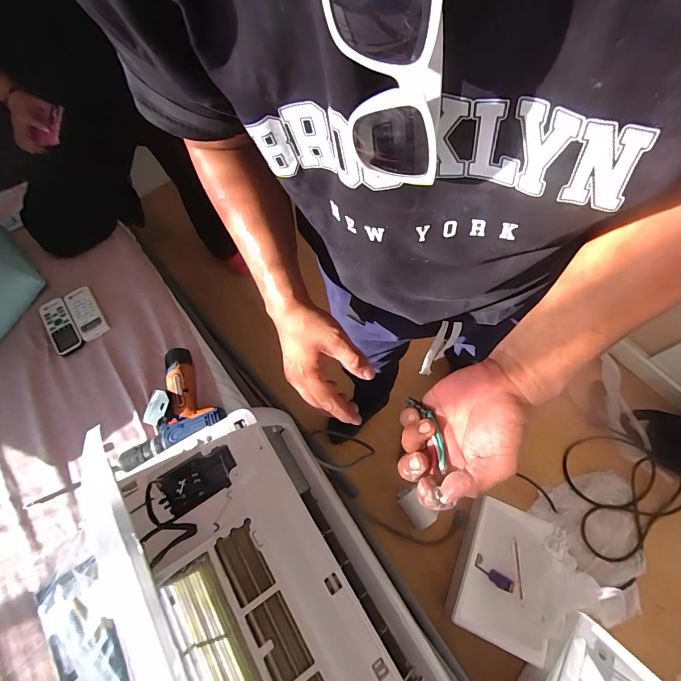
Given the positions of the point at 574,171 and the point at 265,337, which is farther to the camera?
the point at 265,337

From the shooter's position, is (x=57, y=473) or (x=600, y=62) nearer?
(x=600, y=62)

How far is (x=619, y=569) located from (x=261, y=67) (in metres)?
1.435

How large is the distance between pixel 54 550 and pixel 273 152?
759 millimetres

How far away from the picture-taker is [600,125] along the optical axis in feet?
0.624

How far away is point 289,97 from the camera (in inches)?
9.20

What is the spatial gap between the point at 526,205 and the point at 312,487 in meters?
0.526

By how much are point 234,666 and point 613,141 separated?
655mm

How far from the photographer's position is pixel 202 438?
53.7 cm

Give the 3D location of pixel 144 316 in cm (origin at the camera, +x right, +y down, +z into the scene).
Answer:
(-43.6, -5.3, 81.3)

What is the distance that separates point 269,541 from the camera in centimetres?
48.6

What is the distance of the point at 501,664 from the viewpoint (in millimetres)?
986

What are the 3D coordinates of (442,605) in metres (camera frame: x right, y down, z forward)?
(0.287, 0.742, 1.021)

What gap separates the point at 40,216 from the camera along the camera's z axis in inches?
34.23

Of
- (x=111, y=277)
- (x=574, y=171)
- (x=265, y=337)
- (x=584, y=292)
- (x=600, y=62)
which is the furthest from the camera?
(x=265, y=337)

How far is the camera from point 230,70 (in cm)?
22.4

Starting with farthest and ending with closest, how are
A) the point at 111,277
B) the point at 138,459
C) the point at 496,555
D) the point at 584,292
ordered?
the point at 496,555, the point at 111,277, the point at 138,459, the point at 584,292

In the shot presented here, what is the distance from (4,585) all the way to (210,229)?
1147 mm

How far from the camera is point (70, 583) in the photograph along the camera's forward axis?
603mm

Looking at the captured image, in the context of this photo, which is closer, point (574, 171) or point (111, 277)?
point (574, 171)

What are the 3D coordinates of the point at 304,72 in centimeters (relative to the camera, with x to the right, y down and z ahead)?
(-2.1, -16.0, 21.6)

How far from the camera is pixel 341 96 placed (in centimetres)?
20.2

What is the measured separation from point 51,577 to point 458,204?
83.9 centimetres
